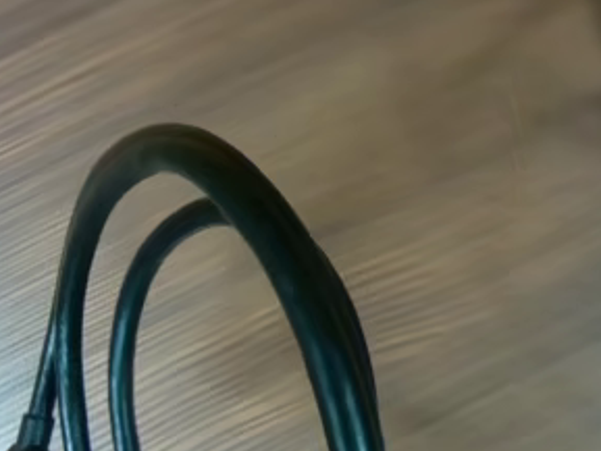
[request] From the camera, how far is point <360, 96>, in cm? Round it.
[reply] 23 centimeters
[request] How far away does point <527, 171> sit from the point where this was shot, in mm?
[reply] 225 millimeters
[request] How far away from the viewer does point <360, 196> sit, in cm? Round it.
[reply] 23 centimeters
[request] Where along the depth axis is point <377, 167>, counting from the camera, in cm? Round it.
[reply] 23 centimeters
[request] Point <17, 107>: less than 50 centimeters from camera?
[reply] Yes
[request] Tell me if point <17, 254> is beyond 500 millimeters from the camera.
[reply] No
